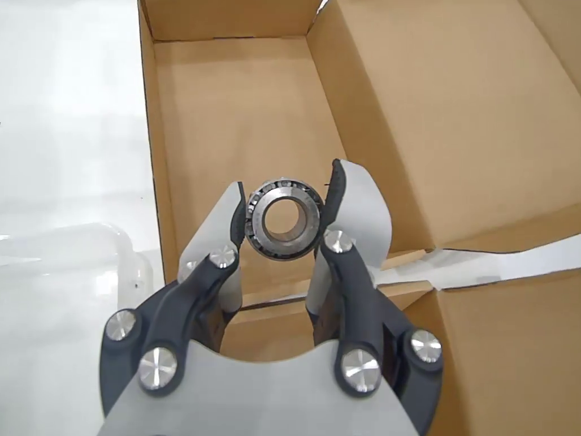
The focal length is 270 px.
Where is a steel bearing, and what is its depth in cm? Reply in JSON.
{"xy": [289, 245], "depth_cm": 11.9}
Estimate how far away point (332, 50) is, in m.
0.312
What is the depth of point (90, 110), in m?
0.284
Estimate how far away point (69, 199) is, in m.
0.251
